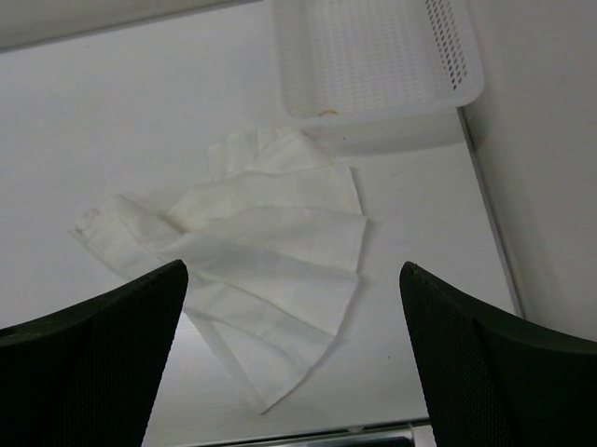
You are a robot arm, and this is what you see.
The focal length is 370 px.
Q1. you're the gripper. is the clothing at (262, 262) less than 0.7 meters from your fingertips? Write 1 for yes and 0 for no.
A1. 1

